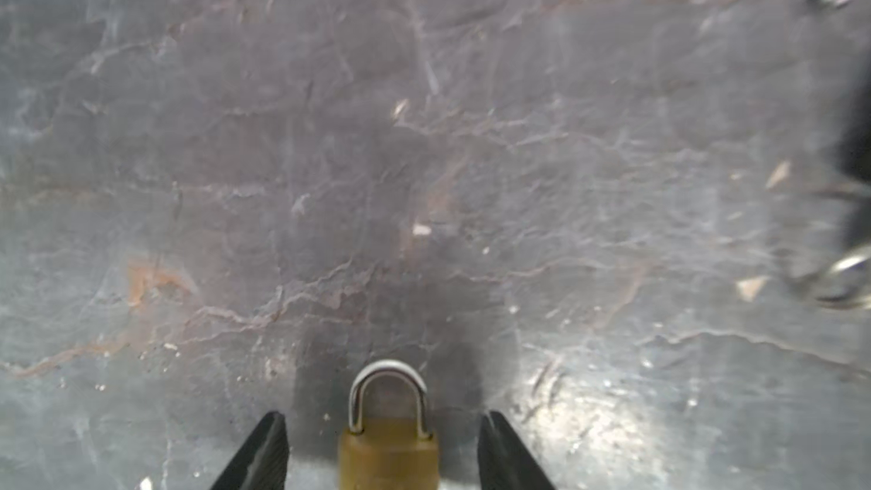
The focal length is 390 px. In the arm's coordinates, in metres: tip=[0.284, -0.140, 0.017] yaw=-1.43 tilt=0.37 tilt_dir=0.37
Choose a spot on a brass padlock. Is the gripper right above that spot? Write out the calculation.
Brass padlock: pixel (388, 482)
Spot straight below the gripper: (376, 434)
Error right in the image ≈ 0.003 m
Error up in the image ≈ -0.010 m
Image right, in the arm's axes = (cos(yaw), sin(yaw)) = (cos(-1.43), sin(-1.43)) = (0.140, -0.990)
Image up, in the arm's axes = (-sin(yaw), cos(yaw)) = (0.990, 0.140)
Move = error right * image right + error up * image up = 0.003 * (0.140, -0.990) + (-0.010) * (0.990, 0.140) = (-0.009, -0.004) m
Goal = tip + move = (0.284, -0.140) + (-0.009, -0.004) = (0.275, -0.144) m
Length of the move = sqrt((-0.009)^2 + (-0.004)^2) = 0.010 m
Lined up (within 0.02 m)? 0.010 < 0.02, so yes
